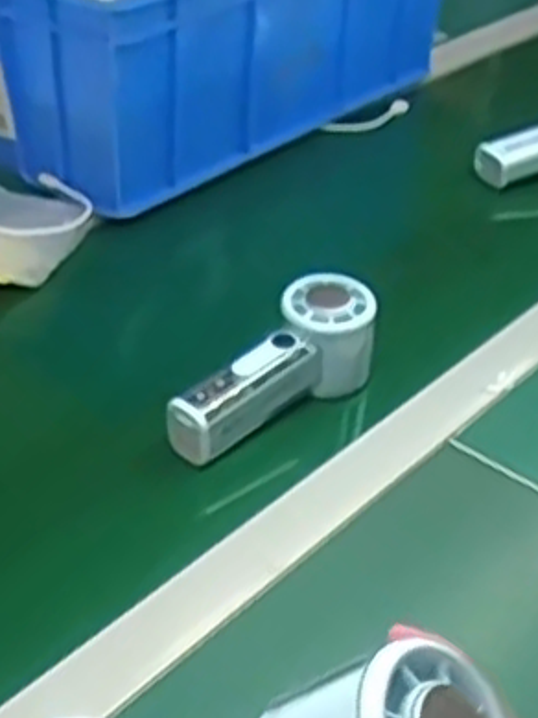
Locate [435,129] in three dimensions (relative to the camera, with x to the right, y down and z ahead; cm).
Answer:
(17.6, -23.9, 119.3)

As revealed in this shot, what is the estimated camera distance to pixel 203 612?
62.2cm

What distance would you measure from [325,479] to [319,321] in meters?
0.10

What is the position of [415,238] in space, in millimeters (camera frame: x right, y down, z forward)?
(156, -127, 1201)

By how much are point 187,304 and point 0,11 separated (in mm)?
288

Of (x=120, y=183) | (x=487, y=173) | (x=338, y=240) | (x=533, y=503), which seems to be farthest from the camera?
(x=338, y=240)

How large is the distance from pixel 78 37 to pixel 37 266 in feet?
0.56

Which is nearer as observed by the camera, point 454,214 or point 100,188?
point 100,188

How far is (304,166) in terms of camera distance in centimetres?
109.4

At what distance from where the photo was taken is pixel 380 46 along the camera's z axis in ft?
3.55

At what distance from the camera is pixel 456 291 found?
4.023 feet

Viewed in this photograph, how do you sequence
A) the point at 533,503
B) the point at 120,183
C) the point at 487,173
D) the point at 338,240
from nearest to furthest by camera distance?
the point at 533,503
the point at 120,183
the point at 487,173
the point at 338,240

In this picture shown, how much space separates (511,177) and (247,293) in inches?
10.44

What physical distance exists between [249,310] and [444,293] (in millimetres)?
263

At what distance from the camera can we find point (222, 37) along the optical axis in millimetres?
922

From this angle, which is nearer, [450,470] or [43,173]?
[450,470]

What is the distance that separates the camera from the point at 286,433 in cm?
73.9

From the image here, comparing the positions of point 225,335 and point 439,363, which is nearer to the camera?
point 225,335

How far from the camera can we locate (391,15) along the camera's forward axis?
3.486 ft

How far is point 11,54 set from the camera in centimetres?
88.1

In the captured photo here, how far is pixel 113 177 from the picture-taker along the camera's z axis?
880 millimetres

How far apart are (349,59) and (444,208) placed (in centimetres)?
20.6

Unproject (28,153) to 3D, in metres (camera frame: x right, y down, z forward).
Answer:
(-0.188, -0.160, 0.913)
